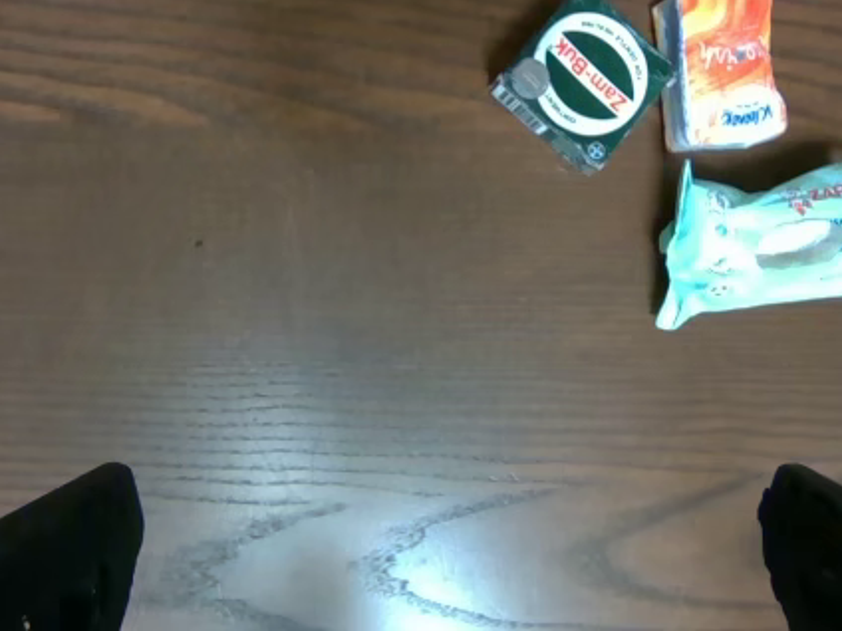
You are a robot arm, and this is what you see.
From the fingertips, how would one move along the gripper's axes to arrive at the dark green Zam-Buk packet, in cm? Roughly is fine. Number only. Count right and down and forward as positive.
(+7, -2, +24)
